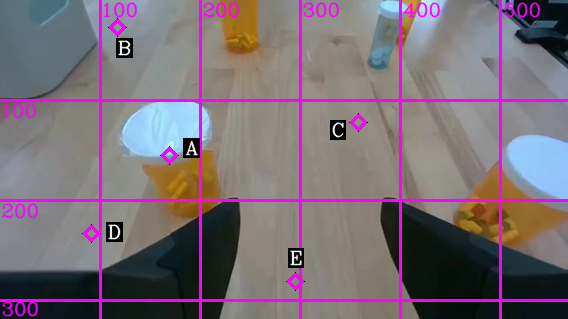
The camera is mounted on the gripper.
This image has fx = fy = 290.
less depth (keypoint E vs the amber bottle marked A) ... The amber bottle marked A.
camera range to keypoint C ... 254 millimeters.
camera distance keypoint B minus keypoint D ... 175 millimeters.
